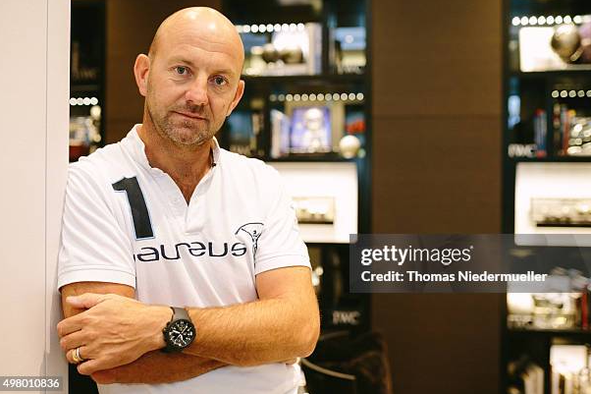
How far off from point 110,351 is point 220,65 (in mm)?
640

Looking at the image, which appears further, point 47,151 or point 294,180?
point 294,180

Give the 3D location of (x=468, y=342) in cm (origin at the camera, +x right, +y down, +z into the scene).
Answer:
(93, 78, 313)

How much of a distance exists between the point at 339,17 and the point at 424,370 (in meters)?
2.14

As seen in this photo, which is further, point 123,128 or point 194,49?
point 123,128

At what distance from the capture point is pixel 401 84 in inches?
125

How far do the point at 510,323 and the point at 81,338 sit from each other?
8.67ft

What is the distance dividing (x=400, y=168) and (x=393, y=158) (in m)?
0.07

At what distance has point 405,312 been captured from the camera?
125 inches

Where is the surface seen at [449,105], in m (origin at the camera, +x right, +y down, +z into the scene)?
(0.83, -0.50, 3.15)

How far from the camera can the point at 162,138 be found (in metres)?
1.33

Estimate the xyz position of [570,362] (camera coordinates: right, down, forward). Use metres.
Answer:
(1.53, 0.91, 3.22)

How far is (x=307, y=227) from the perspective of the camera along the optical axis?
3453 millimetres

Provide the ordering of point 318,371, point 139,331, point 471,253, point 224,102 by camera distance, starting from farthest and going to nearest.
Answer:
point 471,253 > point 318,371 > point 224,102 > point 139,331

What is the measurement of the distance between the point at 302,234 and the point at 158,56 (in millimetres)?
2252

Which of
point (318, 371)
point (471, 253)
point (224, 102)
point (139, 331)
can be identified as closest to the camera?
point (139, 331)

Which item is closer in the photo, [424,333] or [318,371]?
[318,371]

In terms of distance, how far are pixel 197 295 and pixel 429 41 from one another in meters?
2.34

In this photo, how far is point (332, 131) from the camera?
3644 millimetres

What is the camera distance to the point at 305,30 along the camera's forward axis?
342 cm

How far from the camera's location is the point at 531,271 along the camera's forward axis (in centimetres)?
323

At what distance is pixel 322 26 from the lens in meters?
3.39

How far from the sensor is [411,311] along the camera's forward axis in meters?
3.18
